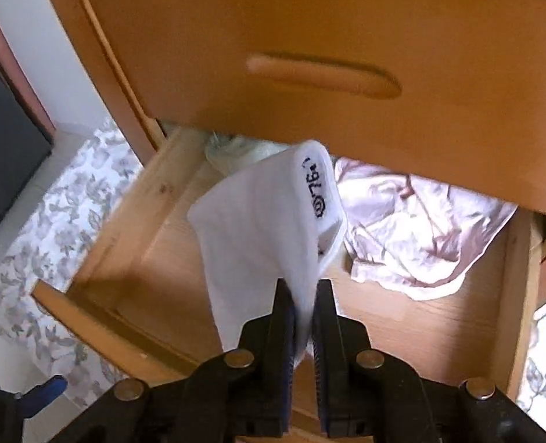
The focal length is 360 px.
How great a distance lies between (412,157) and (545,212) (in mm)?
108

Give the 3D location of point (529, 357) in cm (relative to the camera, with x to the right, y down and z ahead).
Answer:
(34.2, 19.4, 36.7)

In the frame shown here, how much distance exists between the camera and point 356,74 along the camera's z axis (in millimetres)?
186

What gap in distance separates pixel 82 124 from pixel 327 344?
1649mm

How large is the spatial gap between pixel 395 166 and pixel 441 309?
0.457 feet

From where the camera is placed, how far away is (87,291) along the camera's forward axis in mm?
291

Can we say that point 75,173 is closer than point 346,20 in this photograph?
No

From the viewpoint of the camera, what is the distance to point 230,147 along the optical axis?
352 millimetres

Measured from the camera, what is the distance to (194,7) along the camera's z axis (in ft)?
0.619

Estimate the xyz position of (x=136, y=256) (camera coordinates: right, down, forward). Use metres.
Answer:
(-0.141, 0.037, 0.350)

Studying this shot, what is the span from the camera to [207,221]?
0.462ft

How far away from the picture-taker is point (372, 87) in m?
0.188

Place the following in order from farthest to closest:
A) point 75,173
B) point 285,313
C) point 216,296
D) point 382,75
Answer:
1. point 75,173
2. point 382,75
3. point 216,296
4. point 285,313

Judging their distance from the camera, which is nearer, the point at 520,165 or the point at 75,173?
the point at 520,165

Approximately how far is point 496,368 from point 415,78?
219mm

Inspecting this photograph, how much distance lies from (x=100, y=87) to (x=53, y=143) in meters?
1.559

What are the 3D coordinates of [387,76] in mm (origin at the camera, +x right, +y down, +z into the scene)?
(62, -80, 177)

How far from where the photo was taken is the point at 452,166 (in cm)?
21.0

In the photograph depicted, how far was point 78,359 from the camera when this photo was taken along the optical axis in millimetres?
490

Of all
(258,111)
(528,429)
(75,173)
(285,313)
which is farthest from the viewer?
(75,173)

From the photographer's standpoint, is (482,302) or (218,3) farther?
(482,302)

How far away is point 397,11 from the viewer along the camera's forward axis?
14.0 centimetres

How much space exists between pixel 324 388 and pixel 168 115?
28.9 cm
